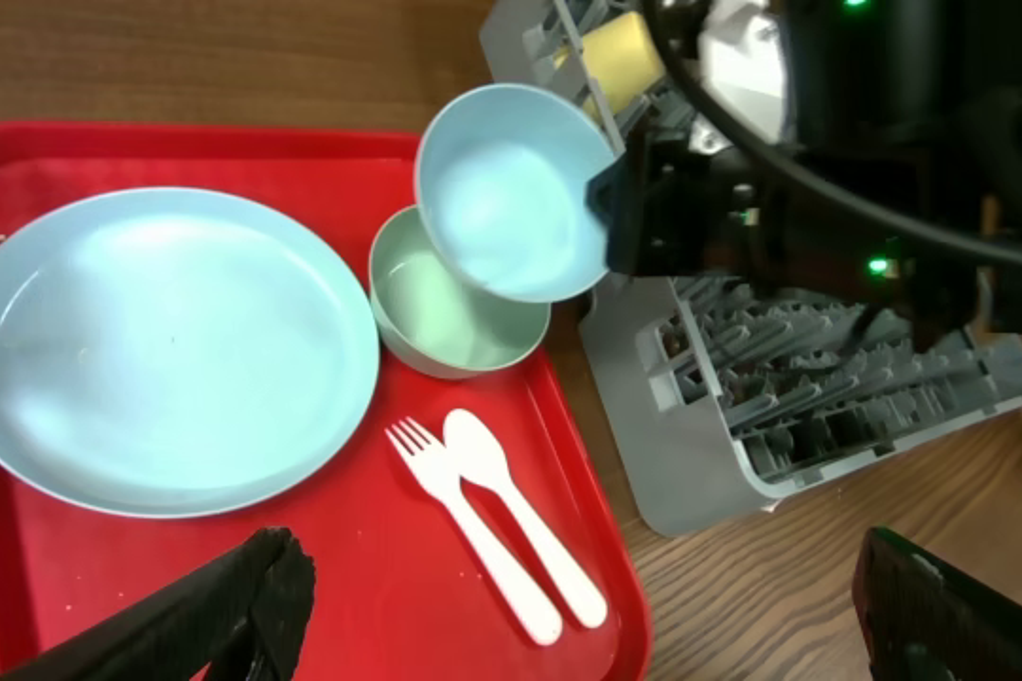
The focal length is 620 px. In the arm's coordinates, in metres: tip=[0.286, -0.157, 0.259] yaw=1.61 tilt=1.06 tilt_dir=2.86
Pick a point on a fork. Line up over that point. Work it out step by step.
Fork: at (424, 454)
Spot straight below the gripper: (312, 646)
Error right in the picture ≈ 0.040 m
Error up in the picture ≈ 0.104 m
Picture right, in the arm's axes = (cos(yaw), sin(yaw)) = (cos(1.61), sin(1.61)) = (-0.039, 0.999)
Picture up, in the arm's axes = (-sin(yaw), cos(yaw)) = (-0.999, -0.039)
Move = error right × picture right + error up × picture up = 0.040 × (-0.039, 0.999) + 0.104 × (-0.999, -0.039) = (-0.105, 0.036) m
Goal = tip + move = (0.286, -0.157) + (-0.105, 0.036) = (0.181, -0.121) m
Length of the move = √((-0.105)² + 0.036²) = 0.111 m
Already lined up (within 0.02 m)? 0.111 ≥ 0.02, so no
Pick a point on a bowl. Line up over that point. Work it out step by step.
Bowl: at (513, 148)
Spot straight below the gripper: (312, 646)
Error right in the picture ≈ 0.042 m
Error up in the picture ≈ 0.267 m
Picture right, in the arm's axes = (cos(yaw), sin(yaw)) = (cos(1.61), sin(1.61)) = (-0.039, 0.999)
Picture up, in the arm's axes = (-sin(yaw), cos(yaw)) = (-0.999, -0.039)
Move = error right × picture right + error up × picture up = 0.042 × (-0.039, 0.999) + 0.267 × (-0.999, -0.039) = (-0.268, 0.032) m
Goal = tip + move = (0.286, -0.157) + (-0.268, 0.032) = (0.018, -0.125) m
Length of the move = √((-0.268)² + 0.032²) = 0.270 m
Already lined up (within 0.02 m)? 0.270 ≥ 0.02, so no
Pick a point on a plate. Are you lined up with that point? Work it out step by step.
Plate: at (180, 350)
Spot straight below the gripper: (312, 646)
Error right in the picture ≈ -0.097 m
Error up in the picture ≈ 0.138 m
Picture right, in the arm's axes = (cos(yaw), sin(yaw)) = (cos(1.61), sin(1.61)) = (-0.039, 0.999)
Picture up, in the arm's axes = (-sin(yaw), cos(yaw)) = (-0.999, -0.039)
Move = error right × picture right + error up × picture up = -0.097 × (-0.039, 0.999) + 0.138 × (-0.999, -0.039) = (-0.134, -0.102) m
Goal = tip + move = (0.286, -0.157) + (-0.134, -0.102) = (0.152, -0.259) m
Length of the move = √((-0.134)² + (-0.102)²) = 0.168 m
Lined up (within 0.02 m)? 0.168 ≥ 0.02, so no
